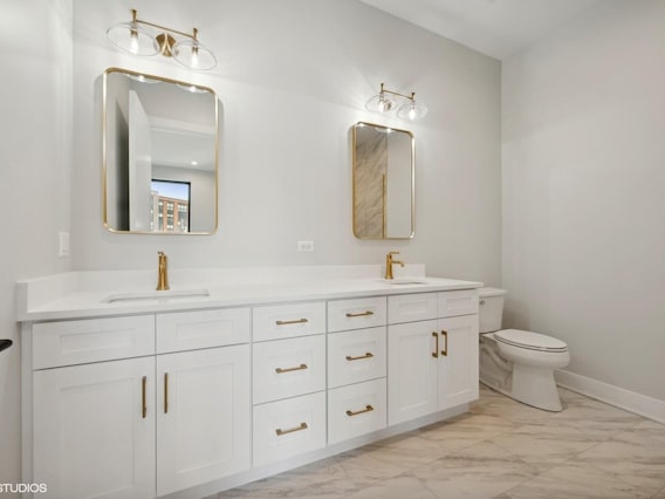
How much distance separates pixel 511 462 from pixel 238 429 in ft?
4.65

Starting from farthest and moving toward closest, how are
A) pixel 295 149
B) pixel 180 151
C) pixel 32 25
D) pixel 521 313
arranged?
1. pixel 521 313
2. pixel 295 149
3. pixel 180 151
4. pixel 32 25

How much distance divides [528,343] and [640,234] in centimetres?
105

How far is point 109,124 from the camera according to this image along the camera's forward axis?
5.24 feet

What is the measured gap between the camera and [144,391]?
1213mm

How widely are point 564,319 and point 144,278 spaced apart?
306 cm

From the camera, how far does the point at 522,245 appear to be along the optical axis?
292 cm

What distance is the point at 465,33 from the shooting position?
2686mm

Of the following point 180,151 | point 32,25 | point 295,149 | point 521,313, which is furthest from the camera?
point 521,313

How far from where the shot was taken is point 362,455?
173 cm

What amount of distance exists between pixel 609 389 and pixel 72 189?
362 cm

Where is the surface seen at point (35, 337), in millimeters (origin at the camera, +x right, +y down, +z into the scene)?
(-1024, 304, 1065)

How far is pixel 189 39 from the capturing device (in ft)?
5.77

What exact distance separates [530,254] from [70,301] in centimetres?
325

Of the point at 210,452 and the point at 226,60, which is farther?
the point at 226,60

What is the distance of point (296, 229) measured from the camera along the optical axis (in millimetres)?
2096

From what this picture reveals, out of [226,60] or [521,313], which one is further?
[521,313]

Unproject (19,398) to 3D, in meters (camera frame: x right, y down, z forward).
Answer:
(-1.07, 0.51, 1.05)

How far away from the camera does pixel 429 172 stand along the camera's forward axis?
2.67 meters

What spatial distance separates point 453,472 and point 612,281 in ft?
6.01

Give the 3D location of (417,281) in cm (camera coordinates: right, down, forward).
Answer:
(60, 23, 229)

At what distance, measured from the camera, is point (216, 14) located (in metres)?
1.84

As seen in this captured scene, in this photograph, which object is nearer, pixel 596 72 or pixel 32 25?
pixel 32 25
